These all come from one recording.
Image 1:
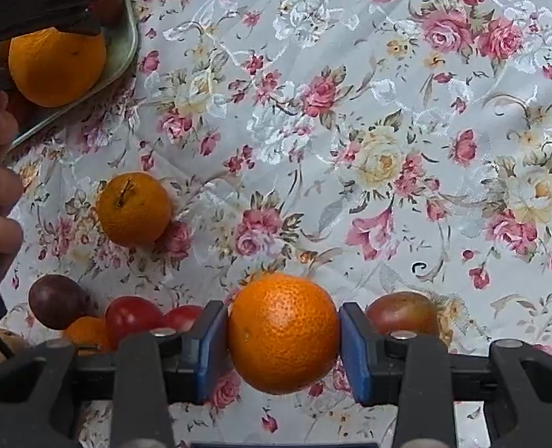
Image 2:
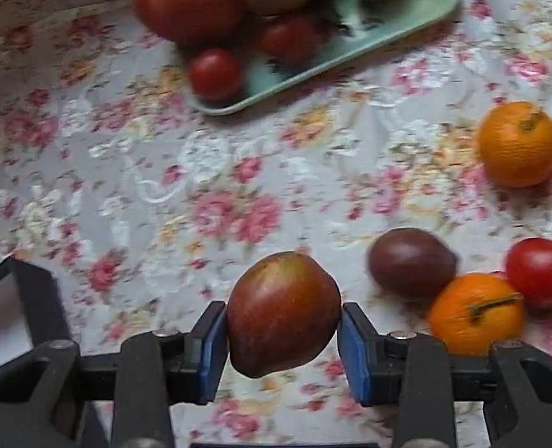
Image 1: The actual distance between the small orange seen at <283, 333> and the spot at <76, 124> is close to 0.255 meters.
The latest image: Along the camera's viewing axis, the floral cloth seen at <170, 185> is 0.290 meters out.
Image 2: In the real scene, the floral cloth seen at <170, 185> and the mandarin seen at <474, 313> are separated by 0.190 meters, point to point.
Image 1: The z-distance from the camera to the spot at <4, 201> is 0.163 meters.
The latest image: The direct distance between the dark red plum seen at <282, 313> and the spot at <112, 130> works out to 0.249 meters.
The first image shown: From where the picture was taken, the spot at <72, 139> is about 0.309 meters away.
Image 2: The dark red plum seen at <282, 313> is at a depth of 0.121 meters.
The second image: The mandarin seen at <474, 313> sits 0.184 meters from the camera.
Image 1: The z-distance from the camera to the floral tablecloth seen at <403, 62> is 0.246 meters.
